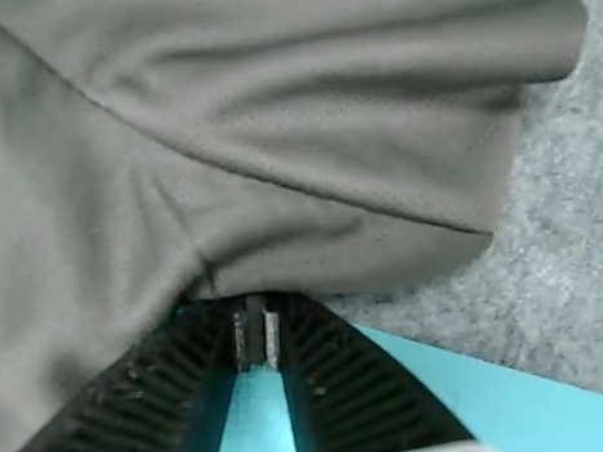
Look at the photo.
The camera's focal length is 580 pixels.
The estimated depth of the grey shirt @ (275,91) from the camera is 12.6 cm.
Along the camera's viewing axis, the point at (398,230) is 13.8 cm out.
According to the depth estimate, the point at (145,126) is 12.9 cm from the camera.
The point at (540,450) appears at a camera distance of 15.3 cm.
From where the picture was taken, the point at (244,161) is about 13.0 cm away.
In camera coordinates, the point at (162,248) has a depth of 13.3 cm.
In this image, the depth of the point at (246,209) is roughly 13.2 cm.
